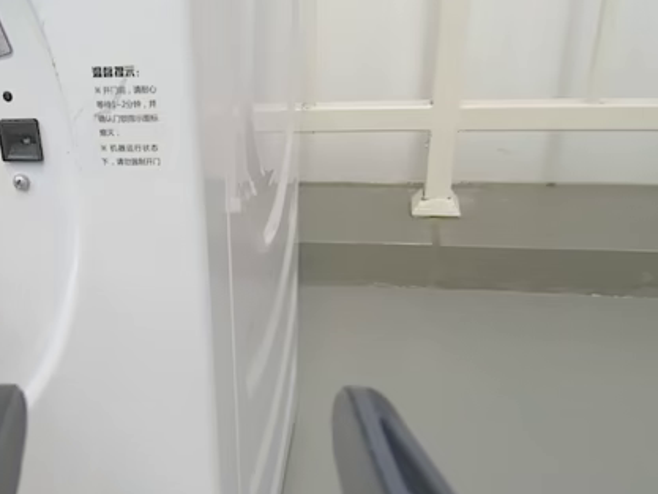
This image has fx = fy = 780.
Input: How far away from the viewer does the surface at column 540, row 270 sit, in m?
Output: The surface at column 540, row 270 sits about 1.093 m away.
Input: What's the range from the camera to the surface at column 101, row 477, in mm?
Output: About 415 mm.
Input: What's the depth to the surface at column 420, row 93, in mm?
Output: Roughly 1106 mm.
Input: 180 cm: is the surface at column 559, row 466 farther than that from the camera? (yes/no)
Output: no
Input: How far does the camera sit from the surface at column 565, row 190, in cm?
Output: Close to 125.1 cm.
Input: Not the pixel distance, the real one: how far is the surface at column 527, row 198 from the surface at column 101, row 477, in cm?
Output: It comes to 92.4 cm.
